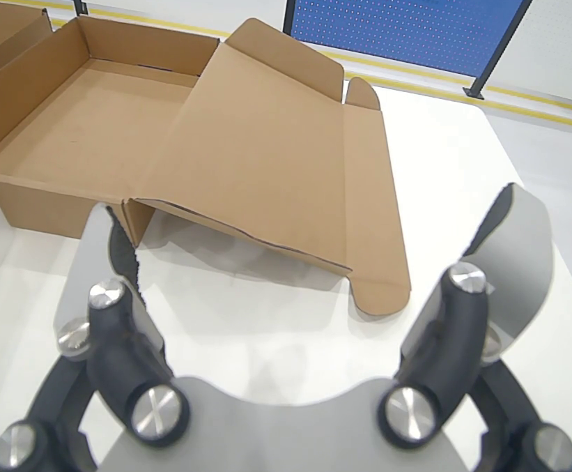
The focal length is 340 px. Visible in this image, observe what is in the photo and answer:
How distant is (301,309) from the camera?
0.998 ft

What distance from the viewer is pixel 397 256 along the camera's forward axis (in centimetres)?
34.8

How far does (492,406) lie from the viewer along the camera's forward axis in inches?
3.17

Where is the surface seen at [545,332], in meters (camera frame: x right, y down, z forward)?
(0.249, 0.094, 0.322)

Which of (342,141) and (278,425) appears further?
(342,141)

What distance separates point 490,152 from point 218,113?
0.41 metres

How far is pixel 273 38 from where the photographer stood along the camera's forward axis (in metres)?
0.45

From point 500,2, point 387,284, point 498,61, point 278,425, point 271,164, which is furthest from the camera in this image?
point 498,61

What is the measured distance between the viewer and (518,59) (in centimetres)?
212.9

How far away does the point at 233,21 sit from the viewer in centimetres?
218.4

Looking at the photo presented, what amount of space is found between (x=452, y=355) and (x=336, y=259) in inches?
9.94

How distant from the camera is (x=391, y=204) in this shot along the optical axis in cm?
39.0

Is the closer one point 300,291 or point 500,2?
point 300,291

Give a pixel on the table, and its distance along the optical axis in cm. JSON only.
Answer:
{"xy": [264, 309], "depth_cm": 30.0}

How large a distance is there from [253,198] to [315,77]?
0.897 feet

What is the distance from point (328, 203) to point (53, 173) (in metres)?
0.30

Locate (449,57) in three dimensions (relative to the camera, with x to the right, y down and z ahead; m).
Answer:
(1.182, -1.274, 2.216)

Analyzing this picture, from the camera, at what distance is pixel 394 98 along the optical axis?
0.54 metres
